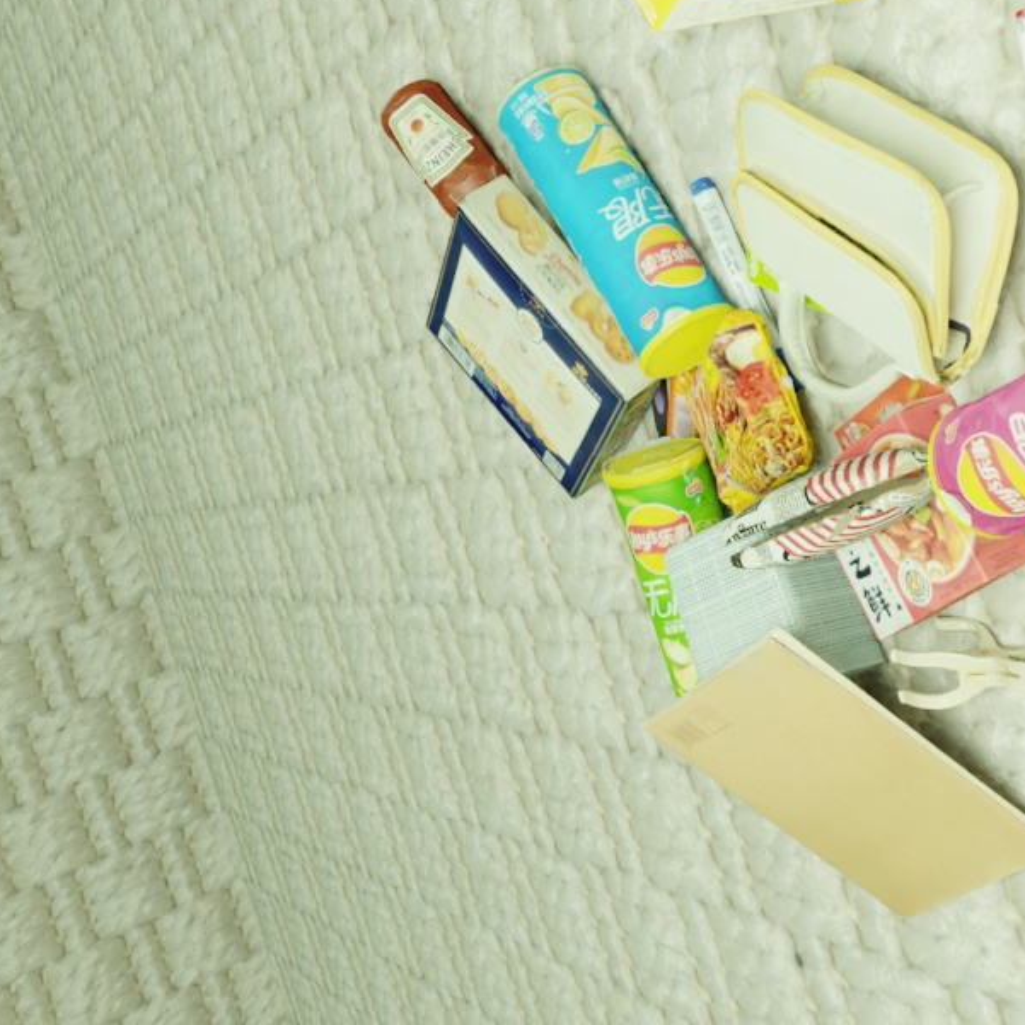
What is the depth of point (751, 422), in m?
0.94
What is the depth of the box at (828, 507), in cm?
84.2
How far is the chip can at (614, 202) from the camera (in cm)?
101.5
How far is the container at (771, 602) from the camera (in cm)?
95.9
